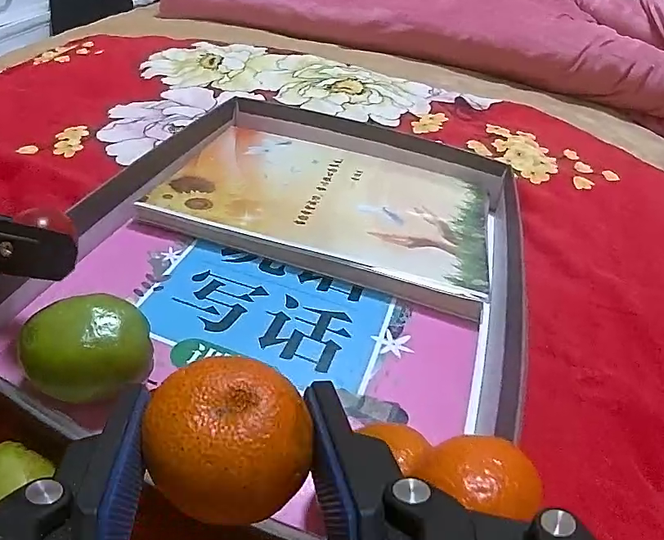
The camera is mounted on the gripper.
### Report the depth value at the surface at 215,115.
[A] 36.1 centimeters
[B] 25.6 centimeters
A

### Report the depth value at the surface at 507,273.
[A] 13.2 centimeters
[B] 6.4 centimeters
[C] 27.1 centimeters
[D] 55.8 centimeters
C

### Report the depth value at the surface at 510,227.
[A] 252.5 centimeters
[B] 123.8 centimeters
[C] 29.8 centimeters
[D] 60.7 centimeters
C

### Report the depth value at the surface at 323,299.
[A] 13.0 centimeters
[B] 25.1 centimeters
B

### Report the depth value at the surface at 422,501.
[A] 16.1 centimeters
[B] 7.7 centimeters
B

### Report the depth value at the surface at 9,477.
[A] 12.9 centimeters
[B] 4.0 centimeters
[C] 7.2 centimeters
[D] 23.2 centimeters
A

